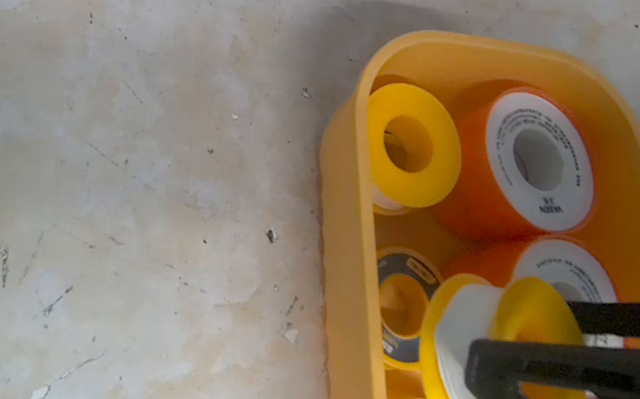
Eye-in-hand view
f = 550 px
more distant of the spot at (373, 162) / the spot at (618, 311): The spot at (373, 162).
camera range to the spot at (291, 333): 28 cm.
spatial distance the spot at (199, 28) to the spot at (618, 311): 22 cm.
